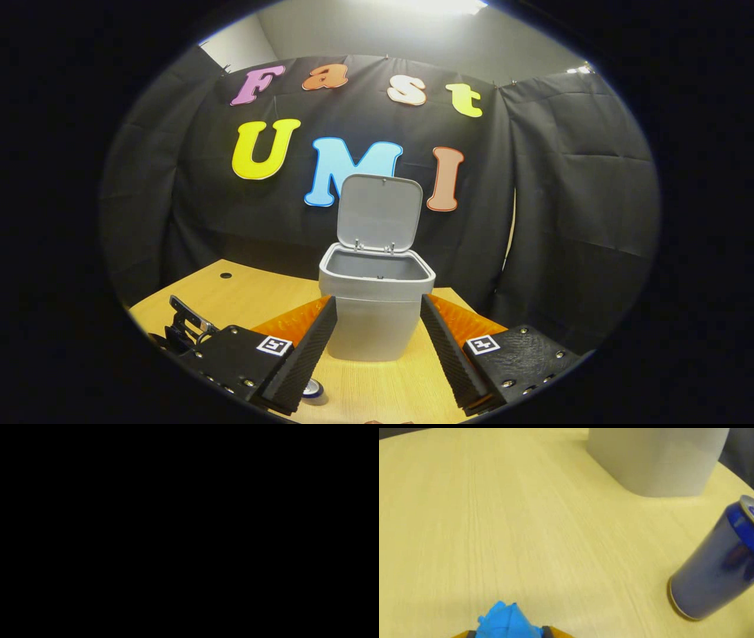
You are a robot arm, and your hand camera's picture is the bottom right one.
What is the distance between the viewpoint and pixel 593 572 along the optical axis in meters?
0.212

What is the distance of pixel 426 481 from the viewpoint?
0.958ft

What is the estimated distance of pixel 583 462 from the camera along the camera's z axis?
0.392 m

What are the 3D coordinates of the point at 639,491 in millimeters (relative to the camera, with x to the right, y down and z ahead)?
(115, -71, 325)

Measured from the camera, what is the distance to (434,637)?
0.435 ft

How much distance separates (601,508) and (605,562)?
0.096m

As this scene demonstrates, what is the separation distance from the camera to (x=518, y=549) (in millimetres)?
217

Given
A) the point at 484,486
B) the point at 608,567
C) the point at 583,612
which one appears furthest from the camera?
the point at 484,486

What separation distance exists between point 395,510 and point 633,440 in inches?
13.93

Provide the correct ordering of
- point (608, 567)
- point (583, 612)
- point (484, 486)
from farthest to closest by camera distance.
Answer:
point (484, 486)
point (608, 567)
point (583, 612)

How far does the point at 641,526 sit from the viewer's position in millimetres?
278

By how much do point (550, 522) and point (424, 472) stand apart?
0.831ft

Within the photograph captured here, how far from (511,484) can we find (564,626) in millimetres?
232

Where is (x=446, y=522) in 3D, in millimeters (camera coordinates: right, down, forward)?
(-139, -15, 230)

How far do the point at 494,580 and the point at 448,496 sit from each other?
0.166 m

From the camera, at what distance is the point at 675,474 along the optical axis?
0.299m

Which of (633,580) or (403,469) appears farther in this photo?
(403,469)

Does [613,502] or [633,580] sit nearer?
[633,580]

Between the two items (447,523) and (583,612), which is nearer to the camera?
(583,612)

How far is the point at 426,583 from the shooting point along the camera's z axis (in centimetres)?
16.7

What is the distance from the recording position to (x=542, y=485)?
0.315 m

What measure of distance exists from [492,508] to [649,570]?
0.200 metres

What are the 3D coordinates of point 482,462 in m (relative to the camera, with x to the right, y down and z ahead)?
(-0.140, -0.144, 0.352)
